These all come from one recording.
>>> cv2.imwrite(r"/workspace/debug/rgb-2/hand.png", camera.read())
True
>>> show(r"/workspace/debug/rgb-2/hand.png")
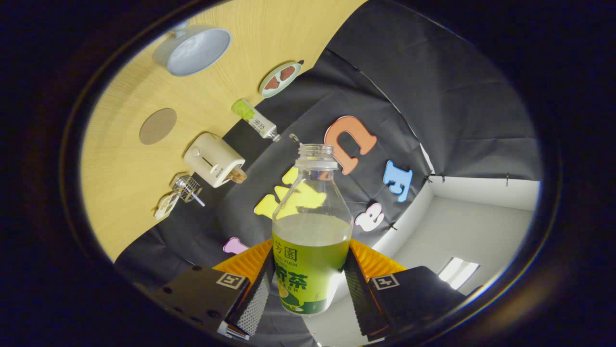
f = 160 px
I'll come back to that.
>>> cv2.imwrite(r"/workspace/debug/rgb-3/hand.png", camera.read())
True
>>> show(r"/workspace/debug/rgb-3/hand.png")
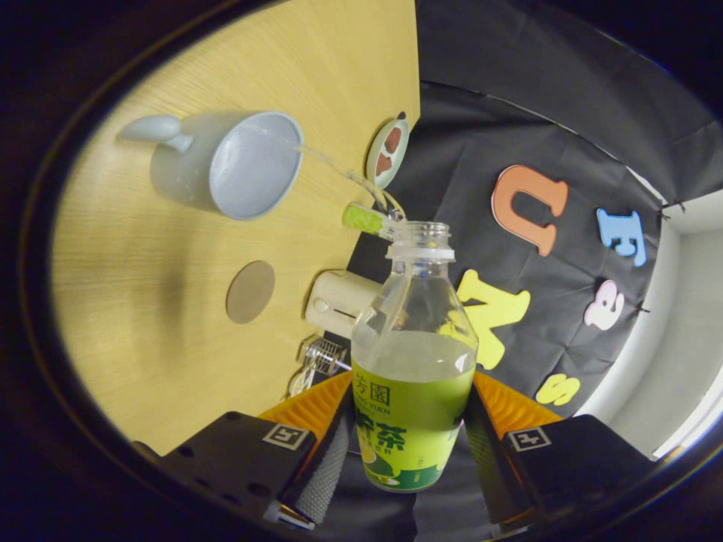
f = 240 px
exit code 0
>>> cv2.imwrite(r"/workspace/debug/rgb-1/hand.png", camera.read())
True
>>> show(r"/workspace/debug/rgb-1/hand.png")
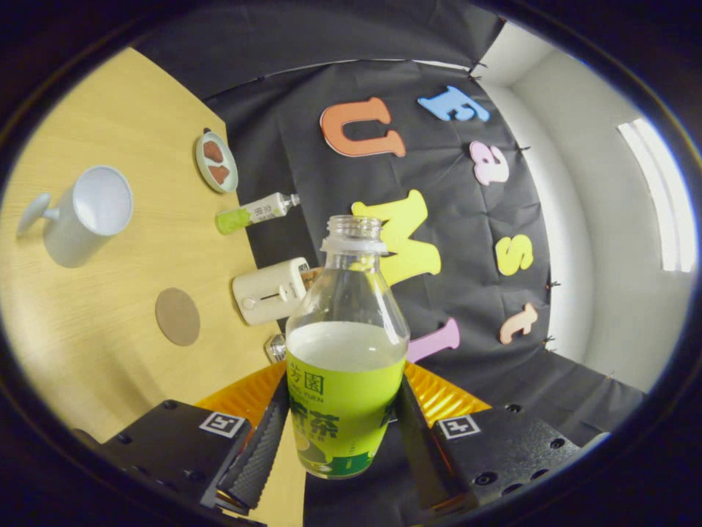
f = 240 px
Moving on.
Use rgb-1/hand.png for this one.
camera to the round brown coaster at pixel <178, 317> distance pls Somewhere near 31.2 centimetres.
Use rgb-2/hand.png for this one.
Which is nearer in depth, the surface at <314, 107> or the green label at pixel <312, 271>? The green label at pixel <312, 271> is nearer.
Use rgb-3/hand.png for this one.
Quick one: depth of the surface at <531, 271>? The camera is 69.3 centimetres from the surface at <531, 271>.
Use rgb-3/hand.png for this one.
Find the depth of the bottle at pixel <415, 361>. It's roughly 8.9 centimetres from the lens.
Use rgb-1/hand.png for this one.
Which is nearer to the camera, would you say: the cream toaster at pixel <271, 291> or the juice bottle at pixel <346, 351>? The juice bottle, it seems.
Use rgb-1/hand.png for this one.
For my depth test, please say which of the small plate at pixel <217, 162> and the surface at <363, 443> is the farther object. The small plate at pixel <217, 162>, by depth.
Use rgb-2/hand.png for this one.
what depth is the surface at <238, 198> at I'd say 73.1 centimetres.
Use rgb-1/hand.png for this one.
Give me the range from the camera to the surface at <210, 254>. 51.3 centimetres or so.
